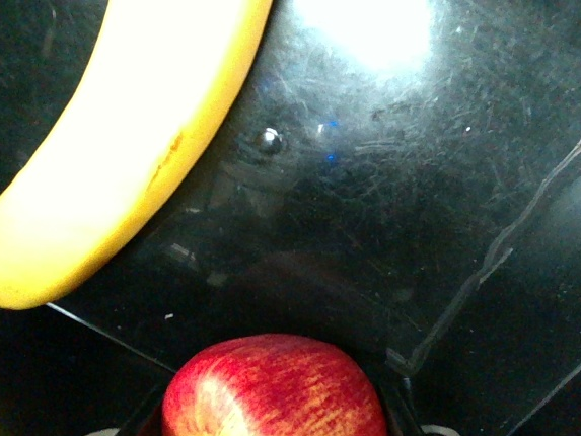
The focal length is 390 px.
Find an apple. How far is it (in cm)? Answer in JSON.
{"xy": [265, 410], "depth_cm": 10.9}
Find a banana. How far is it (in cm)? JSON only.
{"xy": [170, 63], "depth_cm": 10.0}
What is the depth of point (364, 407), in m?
0.12
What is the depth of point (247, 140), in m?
0.14
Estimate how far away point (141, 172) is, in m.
0.11
